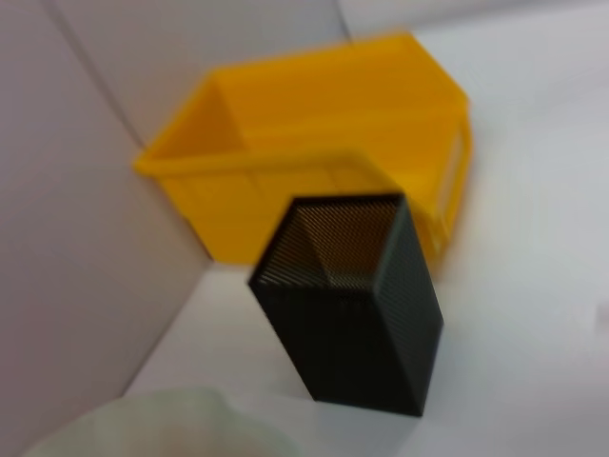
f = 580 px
Input: For the log: distance between the trash can @ x=314, y=125 and the pen holder @ x=351, y=304 (mm)? A rough figure will do.
Output: 260 mm
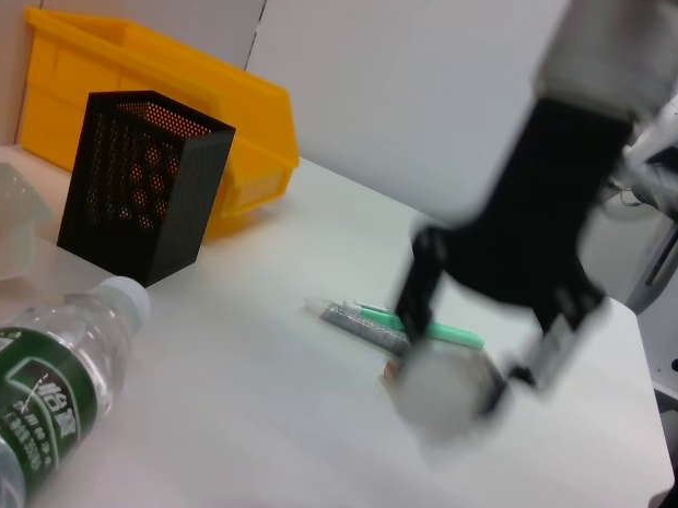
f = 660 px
Input: For the log: distance between the point at x=233, y=26 and the point at x=234, y=245 (mm)? A rough figure will do.
Output: 407 mm
